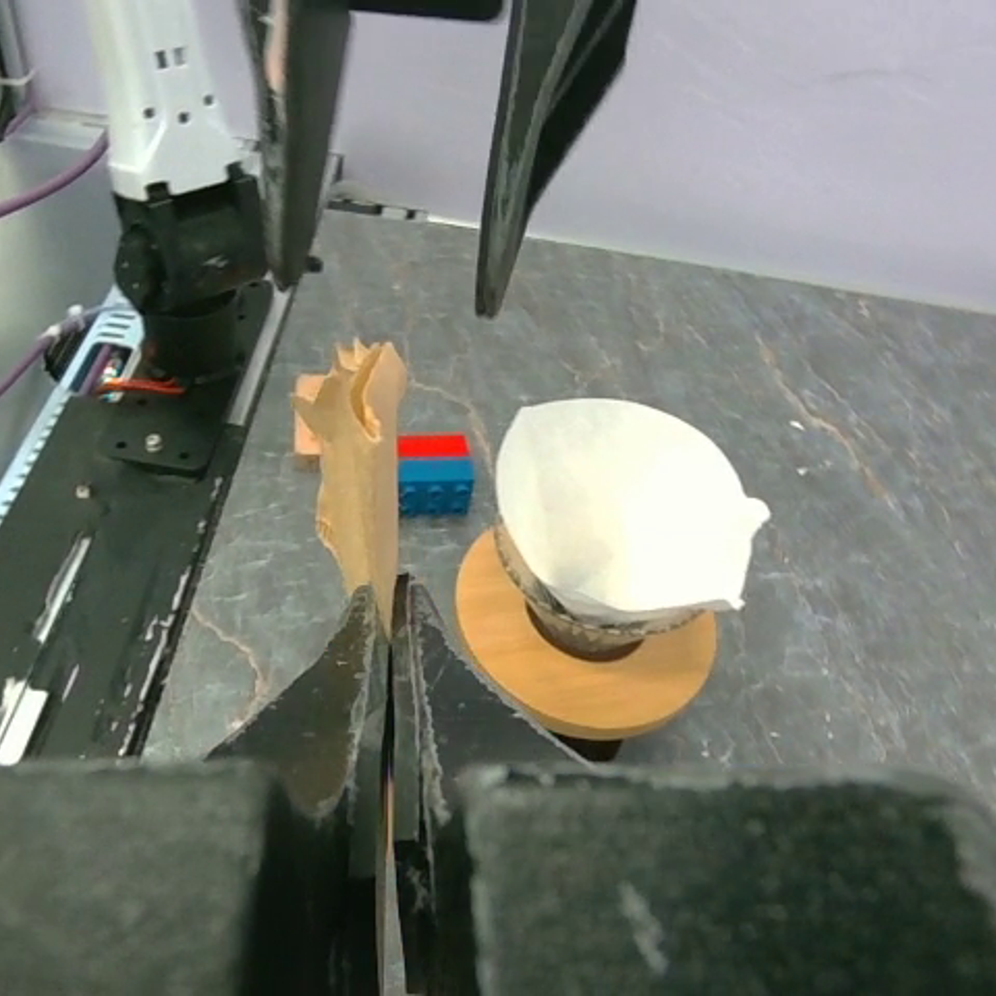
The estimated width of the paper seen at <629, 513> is 10.2 cm.
